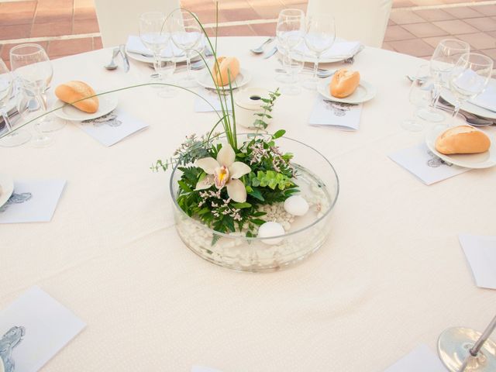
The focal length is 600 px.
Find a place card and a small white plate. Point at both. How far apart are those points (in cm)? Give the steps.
Place card: at (425, 164), depth ≈ 117.6 cm
Small white plate: at (463, 157), depth ≈ 117.5 cm
Offset across the image ≈ 7.4 cm
Depth offset = 117.6 − 117.5 = 0.1 cm
Distance = √(offset across the image² + depth offset²) = √(7.4² + 0.1²) = 7.4 cm
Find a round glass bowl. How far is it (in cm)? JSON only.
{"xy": [295, 226], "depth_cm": 102.3}
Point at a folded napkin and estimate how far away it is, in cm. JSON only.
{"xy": [333, 49], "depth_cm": 152.9}
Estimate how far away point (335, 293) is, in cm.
95.5
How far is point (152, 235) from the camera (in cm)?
103.3
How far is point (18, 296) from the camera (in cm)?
94.4
